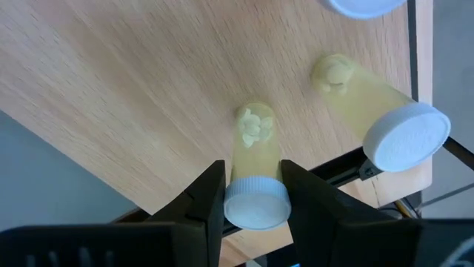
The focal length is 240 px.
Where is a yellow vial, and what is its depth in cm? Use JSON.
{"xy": [401, 127], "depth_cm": 7.5}
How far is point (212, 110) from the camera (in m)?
0.132
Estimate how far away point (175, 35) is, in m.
0.107
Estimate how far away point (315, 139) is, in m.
0.156
